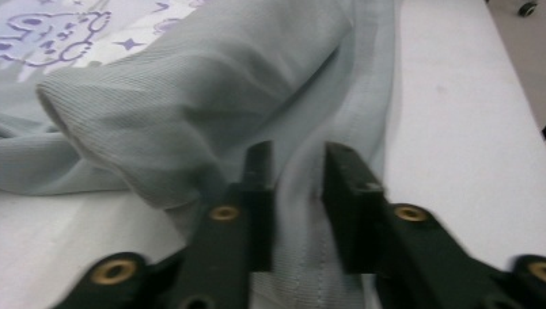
> Which is nearer to us in this shot, point 370,129 or the T-shirt at 186,96?
The T-shirt at 186,96
> Which is nearer to us in this shot, point 527,193 or point 424,14?
Point 527,193
> Which is nearer to us in this shot, point 38,262 or point 443,76?
Point 38,262
> Which is nearer to us in this shot, point 419,107 or point 337,163?
Point 337,163
> how far is it the T-shirt at 186,96 to point 424,14
Report lengths in centimeters.
18.4 centimetres
> So how far is point 38,262 from point 443,76 (centimeters)?
19.6 centimetres
